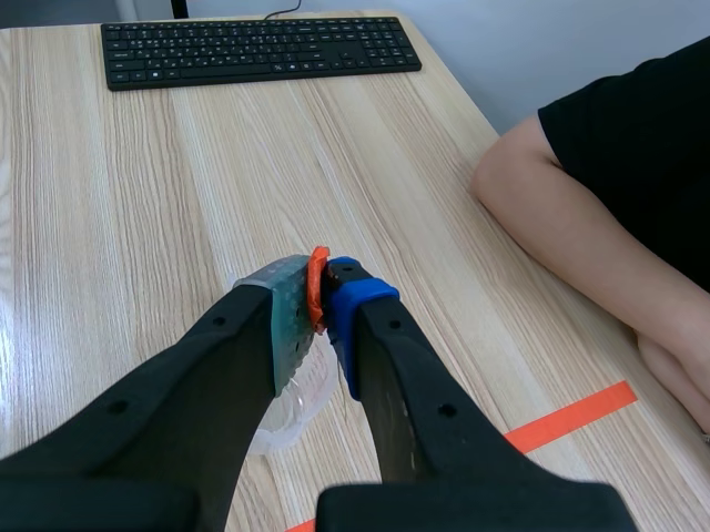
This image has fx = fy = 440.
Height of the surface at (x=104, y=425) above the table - 0.29 m
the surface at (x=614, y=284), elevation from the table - 0.06 m
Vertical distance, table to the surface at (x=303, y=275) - 0.26 m
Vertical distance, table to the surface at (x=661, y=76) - 0.18 m
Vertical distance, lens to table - 0.36 m
